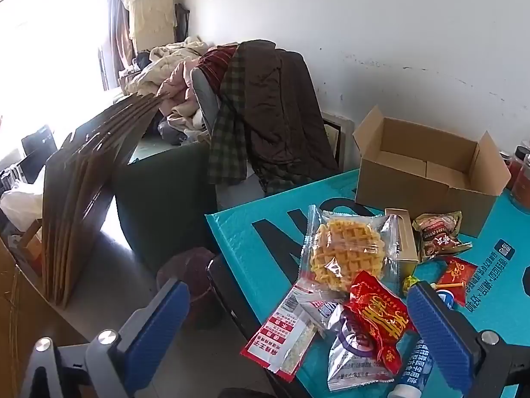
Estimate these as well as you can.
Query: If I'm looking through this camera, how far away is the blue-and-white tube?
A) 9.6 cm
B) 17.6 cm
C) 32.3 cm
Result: B) 17.6 cm
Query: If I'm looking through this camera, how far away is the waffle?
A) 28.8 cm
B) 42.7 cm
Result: A) 28.8 cm
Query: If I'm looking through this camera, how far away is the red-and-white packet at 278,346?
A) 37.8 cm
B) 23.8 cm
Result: B) 23.8 cm
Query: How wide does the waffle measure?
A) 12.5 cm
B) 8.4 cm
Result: B) 8.4 cm
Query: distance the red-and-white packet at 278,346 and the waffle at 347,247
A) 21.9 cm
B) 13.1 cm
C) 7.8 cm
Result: B) 13.1 cm
